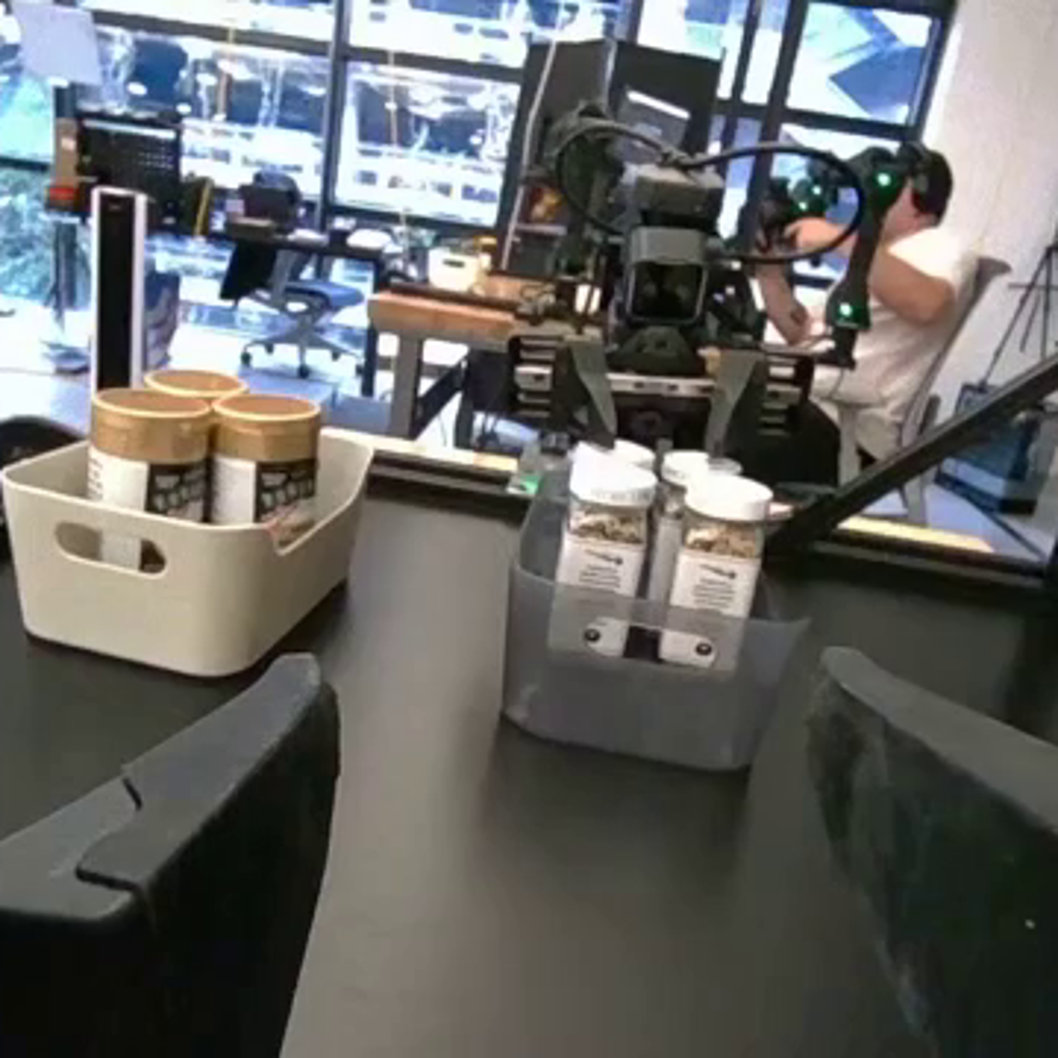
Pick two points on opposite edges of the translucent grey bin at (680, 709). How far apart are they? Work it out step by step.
True size ≈ 13.4 cm
Opposite edges: (509, 590), (770, 717)
Size in the image = √((770 - 509)² + (717 - 590)²) = 290 px
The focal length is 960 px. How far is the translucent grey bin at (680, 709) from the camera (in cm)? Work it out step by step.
Depth = focal length × true size / size in the image = 960 × 13.4 / 290 = 44.4 cm
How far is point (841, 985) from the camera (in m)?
0.32
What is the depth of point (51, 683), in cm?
43.6
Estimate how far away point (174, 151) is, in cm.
328.9
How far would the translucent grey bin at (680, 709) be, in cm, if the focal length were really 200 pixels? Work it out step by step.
Depth = focal length × true size / size in the image = 200 × 13.4 / 290 = 9.2 cm
